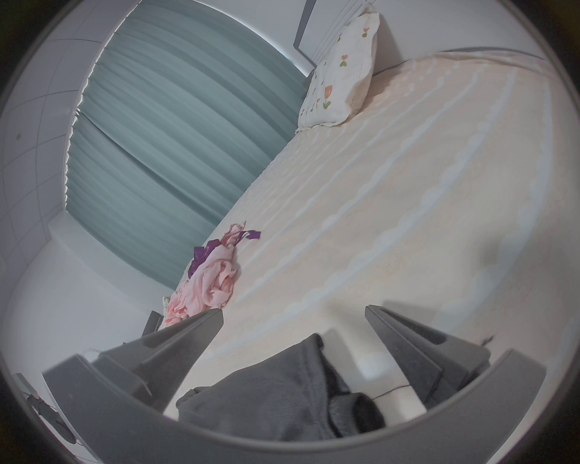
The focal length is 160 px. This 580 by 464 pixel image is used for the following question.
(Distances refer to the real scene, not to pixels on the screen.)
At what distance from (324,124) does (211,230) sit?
156.0 cm

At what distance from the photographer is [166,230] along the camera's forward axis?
5.170 ft

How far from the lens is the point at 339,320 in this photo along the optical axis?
11.3 cm

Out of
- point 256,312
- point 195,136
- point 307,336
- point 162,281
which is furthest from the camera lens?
point 162,281

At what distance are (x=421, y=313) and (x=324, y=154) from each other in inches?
13.63

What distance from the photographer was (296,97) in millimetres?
1072

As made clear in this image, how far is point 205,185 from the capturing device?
4.513 feet

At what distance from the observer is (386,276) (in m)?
0.105

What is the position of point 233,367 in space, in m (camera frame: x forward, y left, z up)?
(0.160, 0.074, -0.177)

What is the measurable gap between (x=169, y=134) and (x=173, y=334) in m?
1.708

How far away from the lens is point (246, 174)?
137.7 cm

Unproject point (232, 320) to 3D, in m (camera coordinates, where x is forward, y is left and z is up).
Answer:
(0.231, 0.095, -0.145)

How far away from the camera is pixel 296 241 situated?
223 mm

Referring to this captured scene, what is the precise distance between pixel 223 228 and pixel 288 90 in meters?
1.234

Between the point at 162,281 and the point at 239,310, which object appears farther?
the point at 162,281

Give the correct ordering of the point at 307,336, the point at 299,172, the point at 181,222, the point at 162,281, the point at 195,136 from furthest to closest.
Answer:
the point at 162,281 → the point at 181,222 → the point at 195,136 → the point at 299,172 → the point at 307,336

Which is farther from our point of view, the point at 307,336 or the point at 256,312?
the point at 256,312

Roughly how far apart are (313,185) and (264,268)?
173mm

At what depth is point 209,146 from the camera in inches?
46.71

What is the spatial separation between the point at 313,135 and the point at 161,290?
2933 millimetres

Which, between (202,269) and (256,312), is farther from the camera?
(202,269)

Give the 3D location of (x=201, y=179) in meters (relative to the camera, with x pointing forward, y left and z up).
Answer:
(1.332, 0.840, 0.506)

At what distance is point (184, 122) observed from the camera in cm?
102.3
